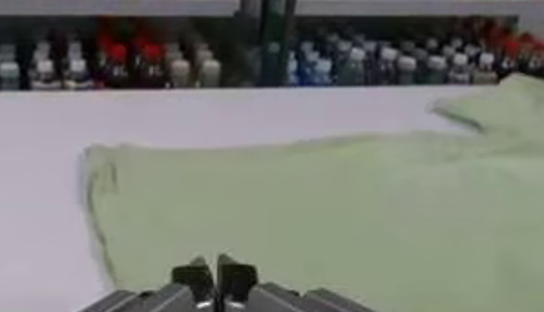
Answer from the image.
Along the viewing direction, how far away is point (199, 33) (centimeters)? 145.4 cm.
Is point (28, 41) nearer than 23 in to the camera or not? No.
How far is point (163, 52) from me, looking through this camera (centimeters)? 128.9 cm.
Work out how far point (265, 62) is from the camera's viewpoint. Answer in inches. 49.7 in.
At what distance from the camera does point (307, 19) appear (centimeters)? 159.5 cm.
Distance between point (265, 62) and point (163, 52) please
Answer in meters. 0.225 m.
